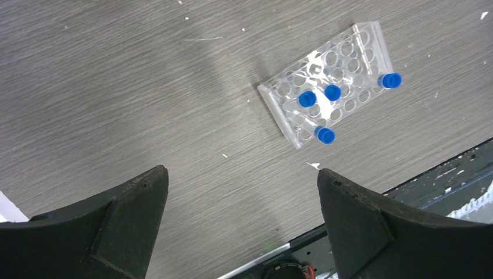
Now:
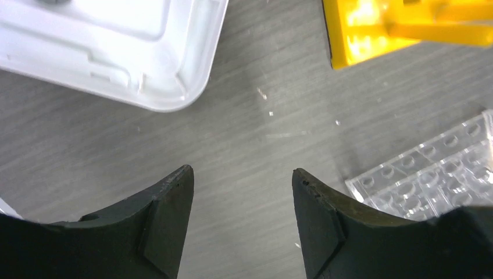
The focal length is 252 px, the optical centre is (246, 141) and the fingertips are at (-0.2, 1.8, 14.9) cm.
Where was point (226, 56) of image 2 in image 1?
out of view
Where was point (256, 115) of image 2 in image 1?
[175, 20]
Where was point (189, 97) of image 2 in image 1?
out of view
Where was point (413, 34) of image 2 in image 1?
out of view
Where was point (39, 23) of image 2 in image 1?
out of view
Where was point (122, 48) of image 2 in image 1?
out of view
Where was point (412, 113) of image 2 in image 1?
[301, 24]
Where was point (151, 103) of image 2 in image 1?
out of view
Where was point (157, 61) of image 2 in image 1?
out of view
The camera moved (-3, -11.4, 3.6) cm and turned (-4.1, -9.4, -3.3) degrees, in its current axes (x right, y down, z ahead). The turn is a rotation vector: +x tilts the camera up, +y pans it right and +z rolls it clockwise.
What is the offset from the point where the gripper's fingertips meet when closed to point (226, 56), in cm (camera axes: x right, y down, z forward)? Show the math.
Same point in image 1: out of view, so can't triangulate
Estimated depth: about 17.9 cm
Right of the camera = (x - centre x) * depth / focal length = (226 - 246) * 17.9 / 252 = -1.4 cm
Down from the camera = (y - centre y) * depth / focal length = (56 - 141) * 17.9 / 252 = -6.0 cm
Offset = (right, down, depth) - fingertips = (-1.4, -6.0, 17.9) - (-0.2, 1.8, 14.9) = (-1.2, -7.8, 3.0) cm
Would closing now pinch that exact spot? no
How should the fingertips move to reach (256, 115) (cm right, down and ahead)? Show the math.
Same point in image 1: (175, 20)
Lens distortion: small
Without the rotation = (175, 20) rotated by (4.1, 9.4, 3.3) degrees = (224, -2)
Disparity in y = -2 - 115 = -117 px
Pixels from centre = -2 - 141 = -143 px
Depth = (focal length * move down - pixels from centre * move ahead) / disparity = (252 * (-11.4) - (-143) * 3.6) / (-117) = (-2872.8 - (-514.8)) / (-117) = -2358 / (-117) = 20.2 cm
Right of the camera = (x - centre x) * depth / focal length = (256 - 246) * 20.2 / 252 = 0.8 cm
Down from the camera = (y - centre y) * depth / focal length = (115 - 141) * 20.2 / 252 = -2.1 cm
Offset = (right, down, depth) - fingertips = (0.8, -2.1, 20.2) - (-0.2, 1.8, 14.9) = (1.0, -3.9, 5.3) cm
Would closing now pinch that exact spot? no
